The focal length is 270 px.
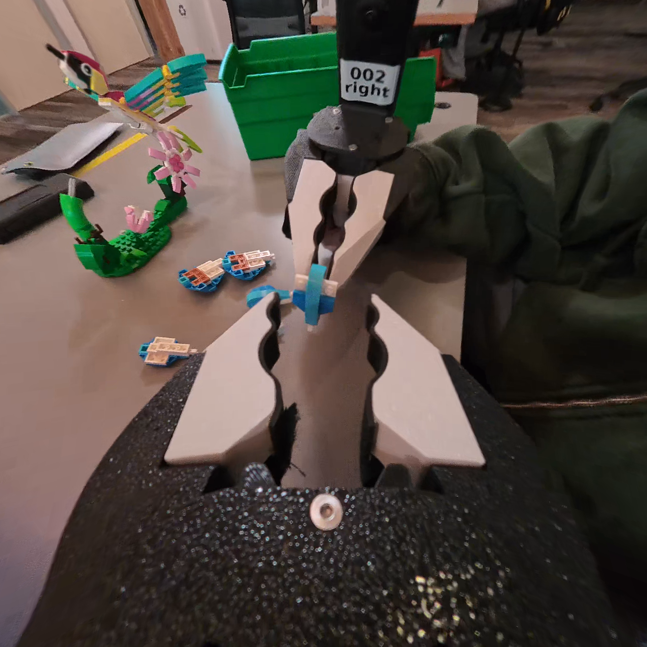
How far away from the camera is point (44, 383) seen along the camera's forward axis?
0.22 metres

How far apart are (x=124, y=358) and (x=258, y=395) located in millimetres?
216

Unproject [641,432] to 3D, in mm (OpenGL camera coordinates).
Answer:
(195, -67, -167)

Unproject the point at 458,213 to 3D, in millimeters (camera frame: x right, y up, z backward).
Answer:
(130, 107, -263)

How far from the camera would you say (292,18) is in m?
1.59

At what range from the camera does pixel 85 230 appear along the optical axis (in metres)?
0.26

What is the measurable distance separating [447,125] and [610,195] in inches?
13.65

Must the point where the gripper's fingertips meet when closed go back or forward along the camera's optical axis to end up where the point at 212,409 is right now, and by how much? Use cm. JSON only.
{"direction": "back", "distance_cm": 7.9}

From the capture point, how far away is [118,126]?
1.714 feet

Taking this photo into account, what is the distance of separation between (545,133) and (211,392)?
1.141 ft

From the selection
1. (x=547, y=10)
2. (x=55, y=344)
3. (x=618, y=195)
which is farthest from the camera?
(x=547, y=10)

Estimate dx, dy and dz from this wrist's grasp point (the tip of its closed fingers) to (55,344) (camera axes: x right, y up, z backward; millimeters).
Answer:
(-241, -34, -92)

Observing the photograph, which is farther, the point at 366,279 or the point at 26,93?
the point at 26,93

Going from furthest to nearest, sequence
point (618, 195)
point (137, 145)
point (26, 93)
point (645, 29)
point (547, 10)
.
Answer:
point (645, 29) > point (26, 93) > point (547, 10) > point (137, 145) > point (618, 195)

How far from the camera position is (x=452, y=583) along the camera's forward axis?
1.64 inches

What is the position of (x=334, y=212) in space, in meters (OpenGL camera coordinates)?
(0.009, 0.092, -0.225)

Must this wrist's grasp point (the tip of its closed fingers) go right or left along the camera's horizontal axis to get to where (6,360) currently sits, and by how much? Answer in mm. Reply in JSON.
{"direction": "left", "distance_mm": 277}

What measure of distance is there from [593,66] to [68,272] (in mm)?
4511

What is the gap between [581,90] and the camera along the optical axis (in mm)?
2349

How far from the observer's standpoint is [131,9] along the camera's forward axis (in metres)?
3.48

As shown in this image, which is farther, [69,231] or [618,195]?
[69,231]

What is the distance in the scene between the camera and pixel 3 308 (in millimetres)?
272

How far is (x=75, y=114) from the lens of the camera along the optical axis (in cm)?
262.7

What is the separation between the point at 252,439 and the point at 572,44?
17.281ft

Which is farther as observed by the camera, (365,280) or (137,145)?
(137,145)

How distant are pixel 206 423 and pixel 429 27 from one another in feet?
6.69

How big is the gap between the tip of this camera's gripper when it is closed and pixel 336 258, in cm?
2.5
